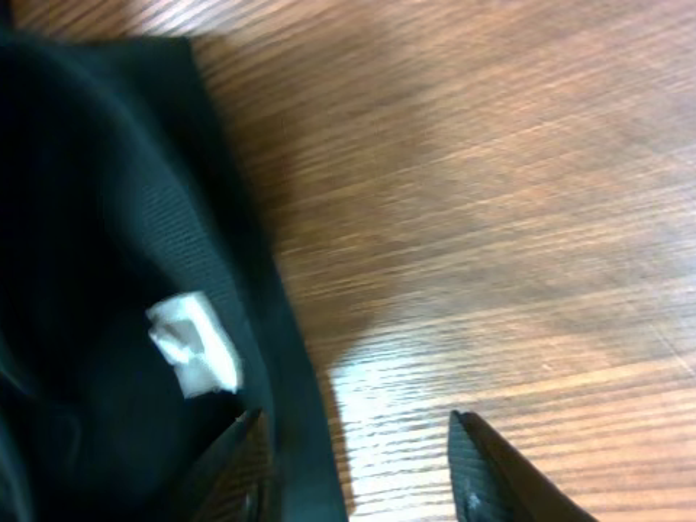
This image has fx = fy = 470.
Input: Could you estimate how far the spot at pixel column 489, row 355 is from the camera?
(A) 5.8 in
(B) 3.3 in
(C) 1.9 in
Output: (A) 5.8 in
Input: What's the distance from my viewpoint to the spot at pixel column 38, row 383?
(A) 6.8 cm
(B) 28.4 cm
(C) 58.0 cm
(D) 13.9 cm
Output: (D) 13.9 cm
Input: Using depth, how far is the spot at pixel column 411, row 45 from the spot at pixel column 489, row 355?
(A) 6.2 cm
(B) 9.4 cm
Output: (B) 9.4 cm
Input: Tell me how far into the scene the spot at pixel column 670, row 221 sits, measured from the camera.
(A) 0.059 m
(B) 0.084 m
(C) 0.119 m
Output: (C) 0.119 m
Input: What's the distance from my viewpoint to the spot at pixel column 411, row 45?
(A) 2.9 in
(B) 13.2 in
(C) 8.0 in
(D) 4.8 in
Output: (D) 4.8 in
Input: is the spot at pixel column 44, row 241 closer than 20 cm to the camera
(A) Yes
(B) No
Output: (A) Yes
